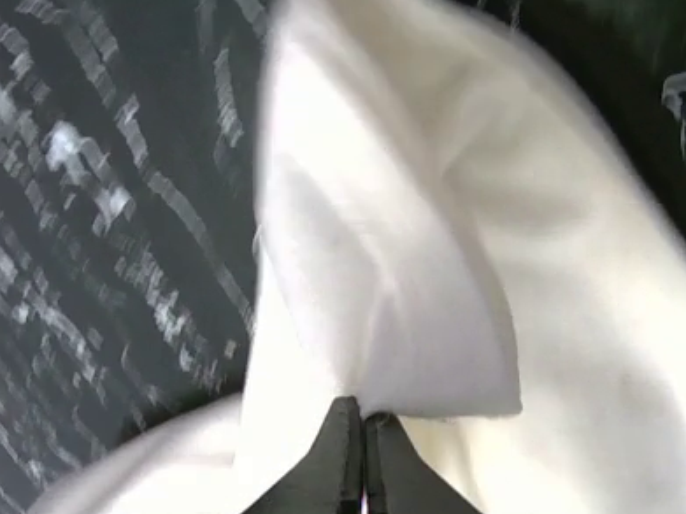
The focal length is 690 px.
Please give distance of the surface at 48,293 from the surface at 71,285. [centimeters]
Roughly 2.7 cm in a straight line.
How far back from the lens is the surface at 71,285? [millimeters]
I'd say 338 mm.
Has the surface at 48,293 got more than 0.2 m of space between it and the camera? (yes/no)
Yes.
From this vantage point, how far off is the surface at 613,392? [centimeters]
The depth is 17.3 cm.
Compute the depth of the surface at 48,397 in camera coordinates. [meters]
0.439 m or so.
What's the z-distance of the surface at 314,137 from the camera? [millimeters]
About 163 mm from the camera.
